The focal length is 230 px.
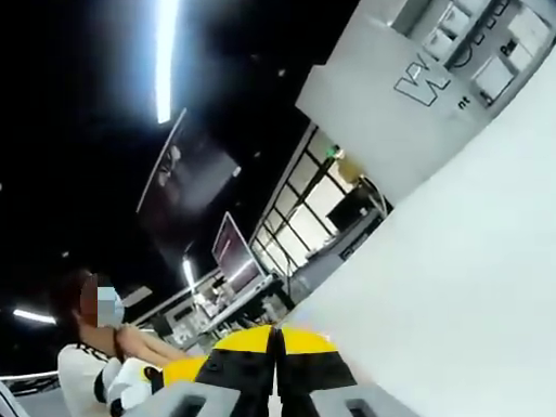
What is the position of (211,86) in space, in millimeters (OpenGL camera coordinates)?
(-711, 1363, -2198)

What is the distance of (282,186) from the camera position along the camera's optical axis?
5065 millimetres

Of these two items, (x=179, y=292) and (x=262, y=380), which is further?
(x=179, y=292)

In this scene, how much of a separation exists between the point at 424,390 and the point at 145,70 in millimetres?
2408

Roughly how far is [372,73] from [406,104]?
0.563 meters

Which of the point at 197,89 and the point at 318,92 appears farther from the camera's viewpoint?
the point at 318,92

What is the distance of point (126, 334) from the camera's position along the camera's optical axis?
0.461 metres

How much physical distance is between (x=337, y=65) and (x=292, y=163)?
7.516 ft

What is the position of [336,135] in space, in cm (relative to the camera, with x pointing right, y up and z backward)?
(79.3, 98.8, -293.5)

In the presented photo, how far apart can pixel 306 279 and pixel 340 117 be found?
2109 millimetres

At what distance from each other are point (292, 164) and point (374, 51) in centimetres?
280.9

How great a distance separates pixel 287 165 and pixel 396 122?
2.557 m

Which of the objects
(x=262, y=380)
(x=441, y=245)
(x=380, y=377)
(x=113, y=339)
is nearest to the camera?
(x=262, y=380)

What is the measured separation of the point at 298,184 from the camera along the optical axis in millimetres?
4804

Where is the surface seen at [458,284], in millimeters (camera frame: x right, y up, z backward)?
(173, -68, -158)

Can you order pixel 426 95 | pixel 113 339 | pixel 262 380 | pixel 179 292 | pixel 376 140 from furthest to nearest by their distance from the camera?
pixel 179 292 > pixel 376 140 > pixel 426 95 > pixel 113 339 > pixel 262 380

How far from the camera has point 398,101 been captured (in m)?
2.196

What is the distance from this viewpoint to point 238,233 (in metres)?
0.691

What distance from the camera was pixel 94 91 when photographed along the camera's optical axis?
1.351 metres

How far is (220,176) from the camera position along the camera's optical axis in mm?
699

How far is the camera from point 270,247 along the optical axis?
20.231 feet

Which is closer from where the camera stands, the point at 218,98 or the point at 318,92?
the point at 218,98

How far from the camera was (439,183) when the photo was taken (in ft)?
2.049
